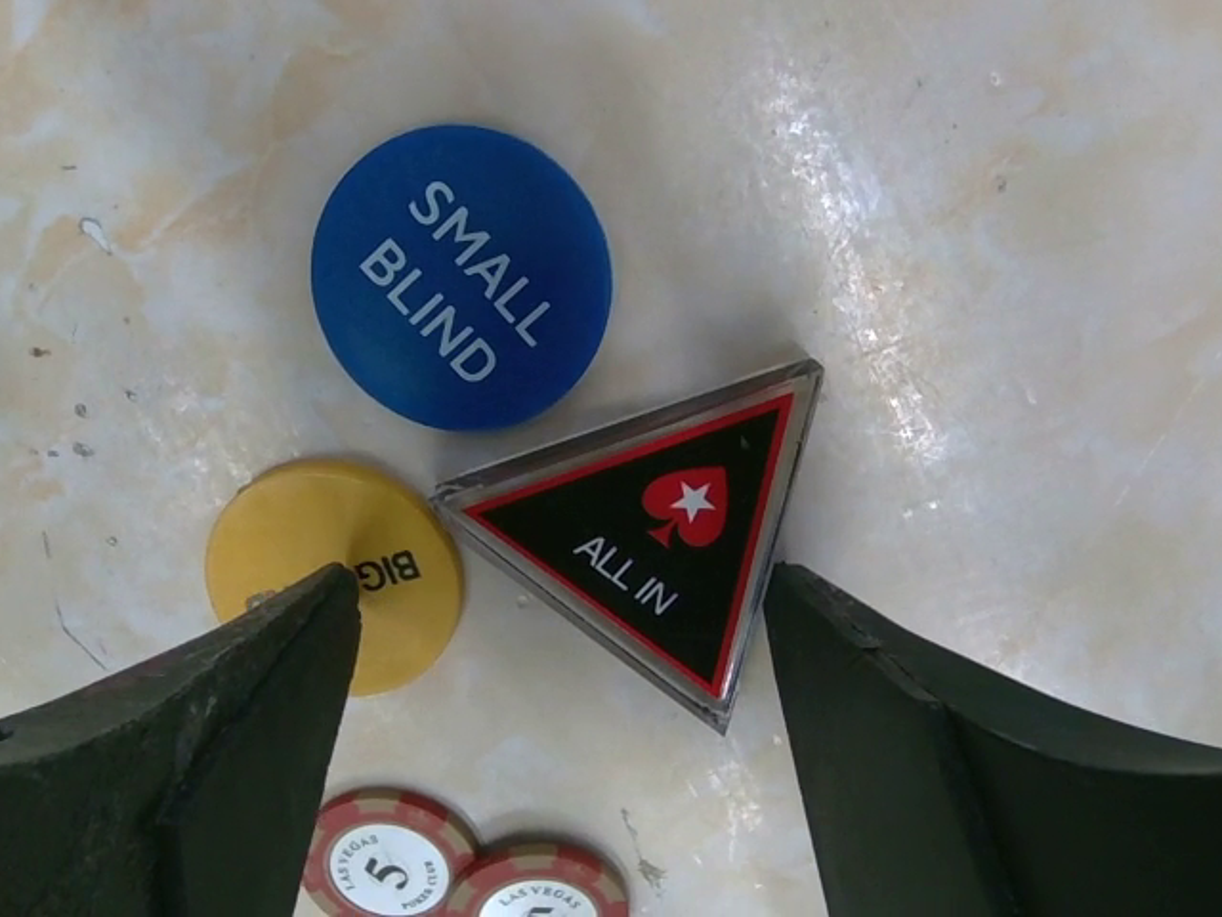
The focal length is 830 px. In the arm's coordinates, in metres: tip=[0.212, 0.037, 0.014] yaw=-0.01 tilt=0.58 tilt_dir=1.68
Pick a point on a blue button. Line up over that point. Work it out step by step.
Blue button: pixel (461, 253)
Where the gripper would land: (566, 577)
Gap right in the picture ≈ -0.017 m
Gap up in the picture ≈ 0.057 m
Picture right, in the arm's axes = (cos(yaw), sin(yaw)) = (cos(-0.01), sin(-0.01)) = (1.000, -0.010)
Picture up, in the arm's axes = (-sin(yaw), cos(yaw)) = (0.010, 1.000)
Move = gap right · picture right + gap up · picture up = -0.017 · (1.000, -0.010) + 0.057 · (0.010, 1.000) = (-0.016, 0.057) m
Goal = tip + move = (0.212, 0.037) + (-0.016, 0.057) = (0.196, 0.094) m
Distance to move = √((-0.016)² + 0.057²) = 0.059 m
Lined up before the move (within 0.02 m)? 0.059 ≥ 0.02, so no
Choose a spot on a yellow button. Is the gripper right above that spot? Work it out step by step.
Yellow button: pixel (321, 514)
Where the gripper would land: (566, 577)
Gap right in the picture ≈ -0.044 m
Gap up in the picture ≈ 0.011 m
Picture right, in the arm's axes = (cos(yaw), sin(yaw)) = (cos(-0.01), sin(-0.01)) = (1.000, -0.010)
Picture up, in the arm's axes = (-sin(yaw), cos(yaw)) = (0.010, 1.000)
Move = gap right · picture right + gap up · picture up = -0.044 · (1.000, -0.010) + 0.011 · (0.010, 1.000) = (-0.044, 0.011) m
Goal = tip + move = (0.212, 0.037) + (-0.044, 0.011) = (0.168, 0.048) m
Distance to move = √((-0.044)² + 0.011²) = 0.045 m
Lined up (within 0.02 m)? 0.045 ≥ 0.02, so no
